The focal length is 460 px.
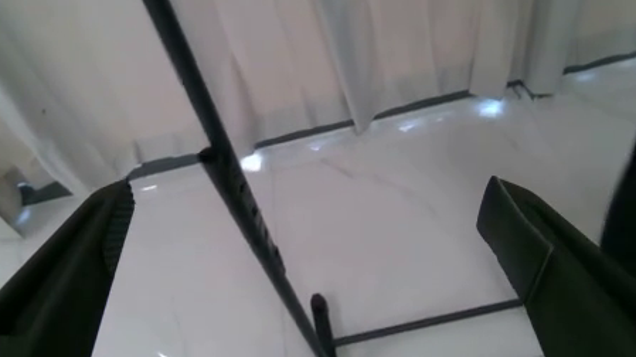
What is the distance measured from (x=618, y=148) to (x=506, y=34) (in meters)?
0.43

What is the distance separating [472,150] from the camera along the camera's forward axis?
140.9 centimetres

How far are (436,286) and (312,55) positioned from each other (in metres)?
0.74

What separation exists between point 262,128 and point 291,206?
308mm

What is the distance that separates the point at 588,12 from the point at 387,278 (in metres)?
0.94

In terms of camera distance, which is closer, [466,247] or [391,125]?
[466,247]

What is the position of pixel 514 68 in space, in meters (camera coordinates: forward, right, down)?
(1.462, 0.585, -0.326)

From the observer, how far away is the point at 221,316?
1.20 metres

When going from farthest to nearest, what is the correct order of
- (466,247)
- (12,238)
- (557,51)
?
(12,238), (557,51), (466,247)

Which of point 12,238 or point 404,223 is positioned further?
point 12,238

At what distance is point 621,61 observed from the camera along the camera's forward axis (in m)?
1.51

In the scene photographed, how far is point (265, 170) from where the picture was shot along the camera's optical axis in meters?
1.52

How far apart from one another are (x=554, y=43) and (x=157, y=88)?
112.3cm

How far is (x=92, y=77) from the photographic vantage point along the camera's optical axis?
4.280ft

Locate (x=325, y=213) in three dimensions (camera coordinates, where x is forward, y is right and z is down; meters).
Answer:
(1.362, 0.019, 0.104)

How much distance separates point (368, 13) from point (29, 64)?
0.96 metres

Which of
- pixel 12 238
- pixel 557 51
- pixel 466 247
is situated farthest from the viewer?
pixel 12 238

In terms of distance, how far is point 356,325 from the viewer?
3.661ft

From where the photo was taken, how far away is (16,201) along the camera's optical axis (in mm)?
1580

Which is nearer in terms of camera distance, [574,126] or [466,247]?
[466,247]

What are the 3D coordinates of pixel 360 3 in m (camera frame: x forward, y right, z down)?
(1.300, 0.112, -0.474)

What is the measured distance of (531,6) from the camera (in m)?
1.32

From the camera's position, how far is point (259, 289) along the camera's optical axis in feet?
4.04
